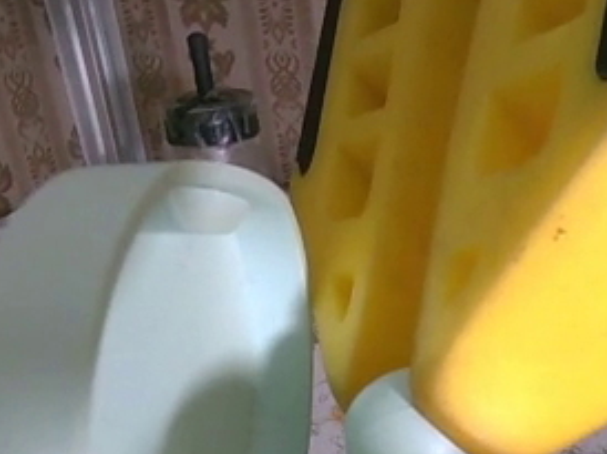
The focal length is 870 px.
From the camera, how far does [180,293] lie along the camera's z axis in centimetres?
7.5

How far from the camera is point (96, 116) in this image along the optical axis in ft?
2.847

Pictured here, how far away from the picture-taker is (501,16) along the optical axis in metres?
0.088

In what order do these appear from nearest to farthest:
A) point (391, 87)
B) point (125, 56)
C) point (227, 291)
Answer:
point (227, 291) → point (391, 87) → point (125, 56)

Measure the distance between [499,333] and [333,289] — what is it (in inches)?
1.10

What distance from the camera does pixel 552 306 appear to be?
73mm

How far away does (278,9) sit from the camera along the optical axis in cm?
77.2

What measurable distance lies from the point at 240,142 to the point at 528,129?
0.516 metres

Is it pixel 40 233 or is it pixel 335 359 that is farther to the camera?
pixel 335 359

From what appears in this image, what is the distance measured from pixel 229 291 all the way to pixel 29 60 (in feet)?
2.586

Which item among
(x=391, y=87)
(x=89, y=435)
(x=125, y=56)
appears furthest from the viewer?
(x=125, y=56)

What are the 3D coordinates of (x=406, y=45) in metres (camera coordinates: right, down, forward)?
(0.012, -0.021, 0.102)

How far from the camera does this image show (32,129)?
0.827 meters

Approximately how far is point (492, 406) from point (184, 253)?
0.031 metres

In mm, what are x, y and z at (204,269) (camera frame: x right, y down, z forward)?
(-8, 4, 78)

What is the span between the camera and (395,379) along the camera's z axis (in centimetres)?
8.4

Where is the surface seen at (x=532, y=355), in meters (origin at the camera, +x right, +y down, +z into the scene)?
(0.021, 0.011, 0.075)

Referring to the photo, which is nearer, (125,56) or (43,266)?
(43,266)

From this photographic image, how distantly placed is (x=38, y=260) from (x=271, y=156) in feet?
2.554

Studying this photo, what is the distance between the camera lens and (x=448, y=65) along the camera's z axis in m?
0.102

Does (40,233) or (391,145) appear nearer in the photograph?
(40,233)

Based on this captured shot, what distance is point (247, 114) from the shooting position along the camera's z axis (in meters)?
0.593

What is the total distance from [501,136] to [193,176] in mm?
32
